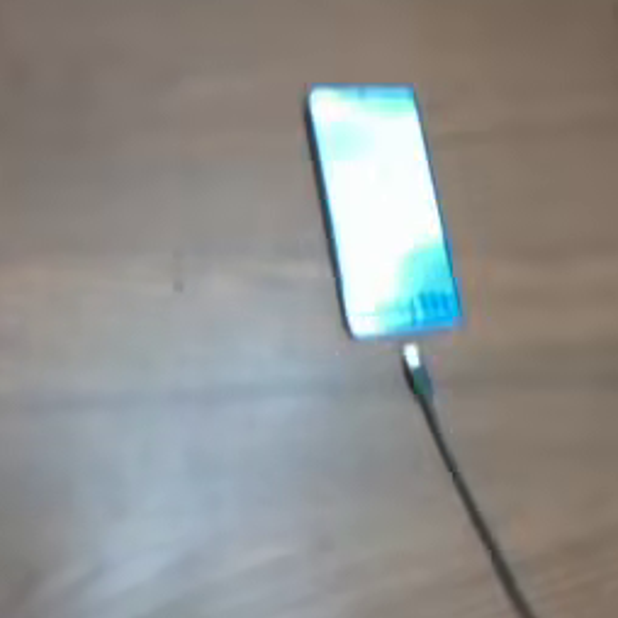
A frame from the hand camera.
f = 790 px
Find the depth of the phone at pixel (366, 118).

51.0 cm.

